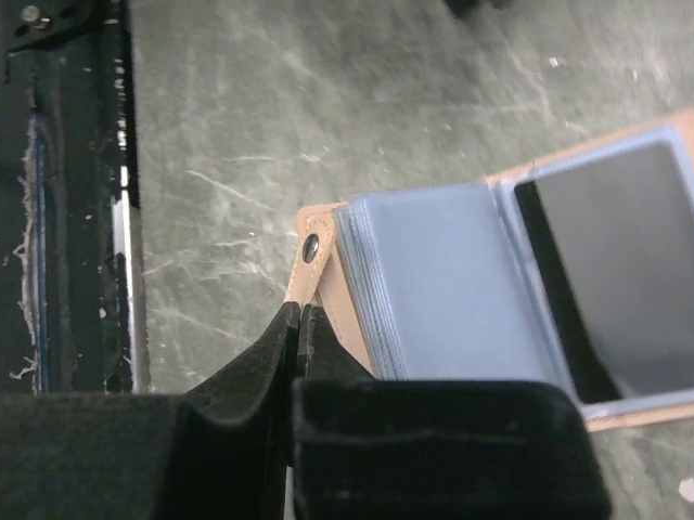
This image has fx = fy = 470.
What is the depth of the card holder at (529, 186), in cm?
17.1
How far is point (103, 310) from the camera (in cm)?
25.0
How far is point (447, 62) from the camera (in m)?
0.205
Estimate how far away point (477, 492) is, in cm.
2.9
